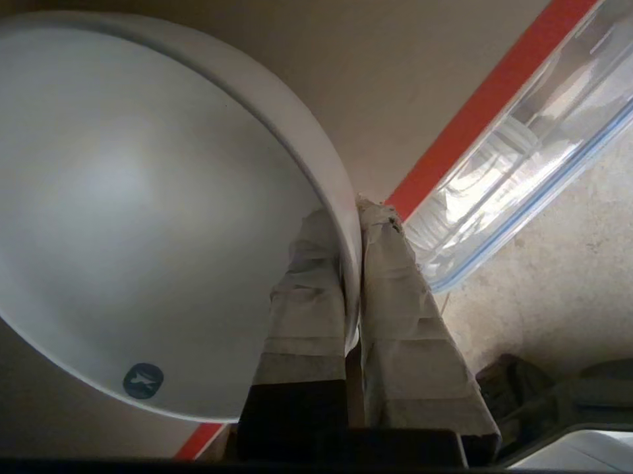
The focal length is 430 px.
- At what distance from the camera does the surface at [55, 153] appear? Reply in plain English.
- The camera is 13.0cm from the surface at [55, 153].
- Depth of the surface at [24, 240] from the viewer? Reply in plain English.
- Maybe 13.8cm.
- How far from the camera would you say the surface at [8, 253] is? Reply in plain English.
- 13.5cm from the camera.
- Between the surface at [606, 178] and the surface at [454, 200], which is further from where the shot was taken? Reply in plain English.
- The surface at [606, 178] is further away.
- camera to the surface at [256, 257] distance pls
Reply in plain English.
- 15.1cm or so.
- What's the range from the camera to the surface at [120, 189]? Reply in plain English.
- Estimated at 14.4cm.
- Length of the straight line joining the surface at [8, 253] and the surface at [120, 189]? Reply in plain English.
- About 4.0cm, straight-line.
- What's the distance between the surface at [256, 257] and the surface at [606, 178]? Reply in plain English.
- 57.2cm or so.
